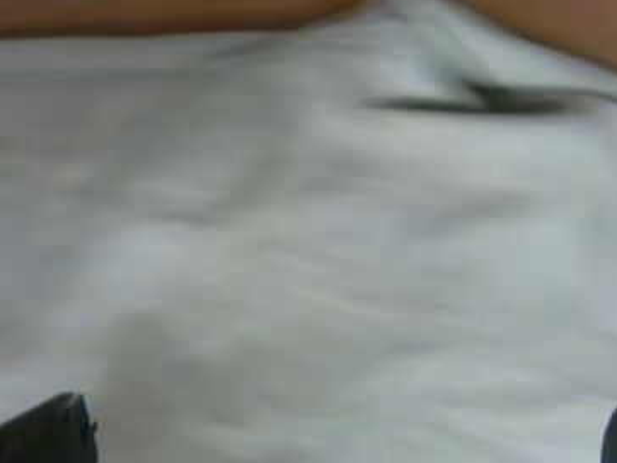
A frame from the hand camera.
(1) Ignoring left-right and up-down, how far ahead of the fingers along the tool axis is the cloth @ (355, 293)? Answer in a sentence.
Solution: Looking down the gripper's axis, the fingertips are behind the cloth @ (355, 293) by 14 cm.
